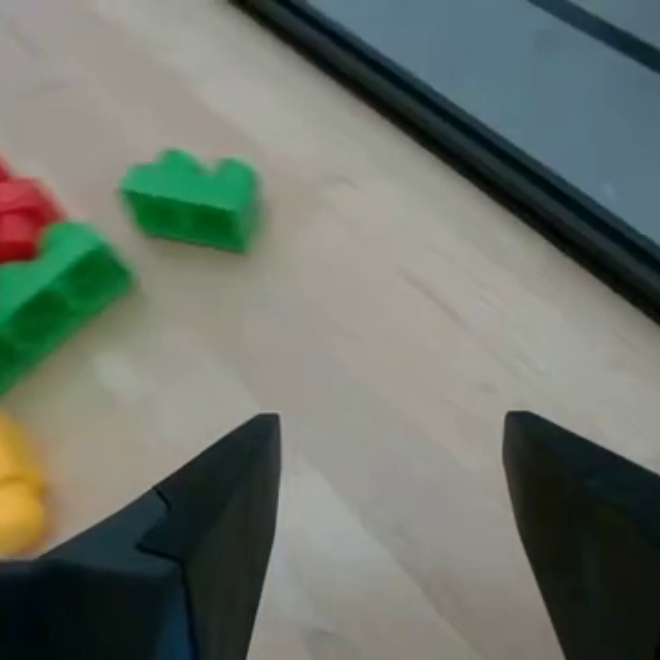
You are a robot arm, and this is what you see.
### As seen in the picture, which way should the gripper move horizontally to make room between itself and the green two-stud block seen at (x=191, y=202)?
Right

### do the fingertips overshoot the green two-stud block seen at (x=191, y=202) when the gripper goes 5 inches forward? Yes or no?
No

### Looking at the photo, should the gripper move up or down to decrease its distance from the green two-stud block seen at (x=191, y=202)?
Up

